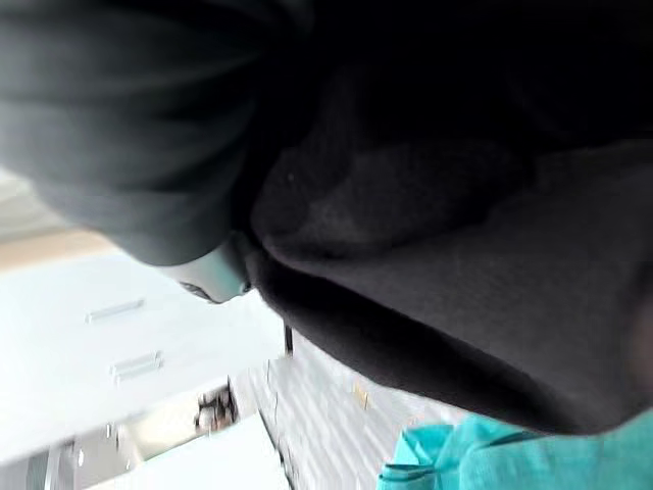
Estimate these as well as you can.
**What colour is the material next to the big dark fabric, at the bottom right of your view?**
Turquoise

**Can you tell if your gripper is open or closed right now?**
No, I can't tell, because dark material fills much of the view and no gripper fingers are clearly visible.

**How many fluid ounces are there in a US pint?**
There are 16 US fluid ounces in a US pint.

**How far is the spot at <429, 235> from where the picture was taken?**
6.5 cm

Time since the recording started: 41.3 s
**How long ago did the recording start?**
41.3 seconds ago

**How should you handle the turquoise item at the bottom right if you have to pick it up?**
It looks like soft, crumpled fabric, so I should pinch a fold gently and lift slowly so it doesn't snag.

